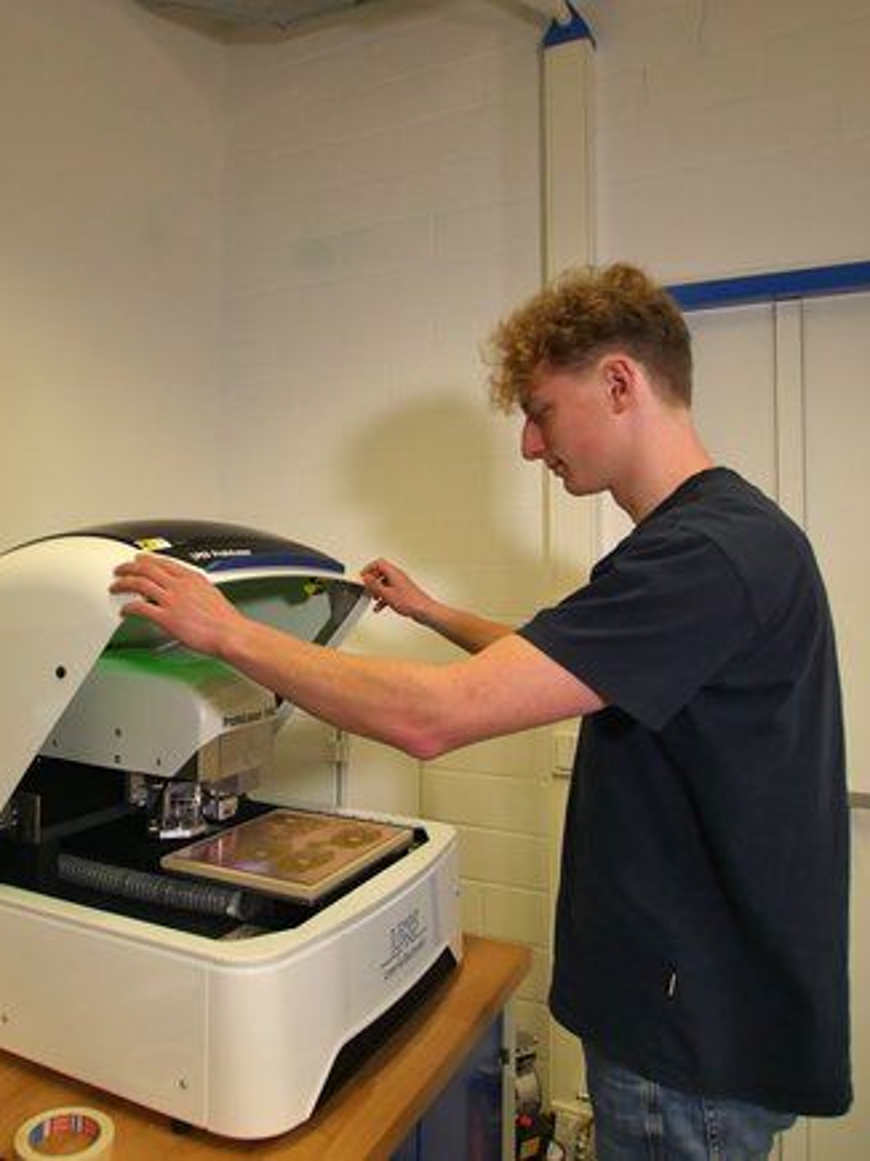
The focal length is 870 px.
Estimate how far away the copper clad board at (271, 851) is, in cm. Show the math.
Endpoints: (160, 863), (414, 835)
True span ≈ 34.0 cm
Span in pixels = √((414 - 160)² + (863 - 835)²) = 256 px
Distance = focal length · true span / span in pixels = 870 · 34.0 / 256 = 115.5 cm
